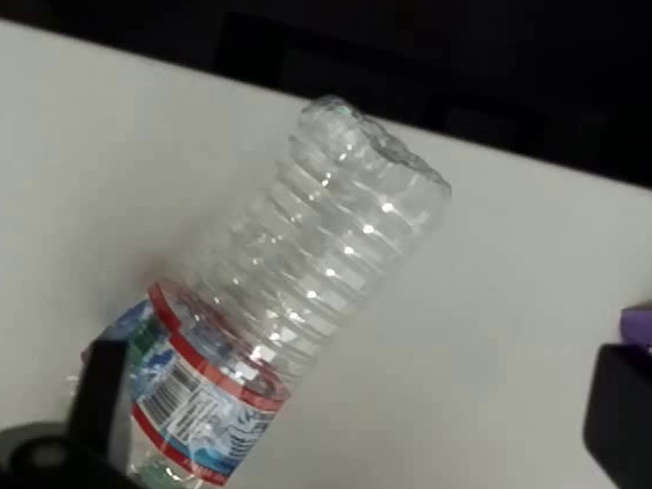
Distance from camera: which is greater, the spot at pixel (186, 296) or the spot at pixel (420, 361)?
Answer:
The spot at pixel (420, 361).
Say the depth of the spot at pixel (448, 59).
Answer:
135.7 centimetres.
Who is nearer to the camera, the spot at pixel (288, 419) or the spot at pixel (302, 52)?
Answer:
The spot at pixel (288, 419).
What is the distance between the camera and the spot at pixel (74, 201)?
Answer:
32.3 centimetres.
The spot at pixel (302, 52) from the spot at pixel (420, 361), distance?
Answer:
99.1 centimetres.
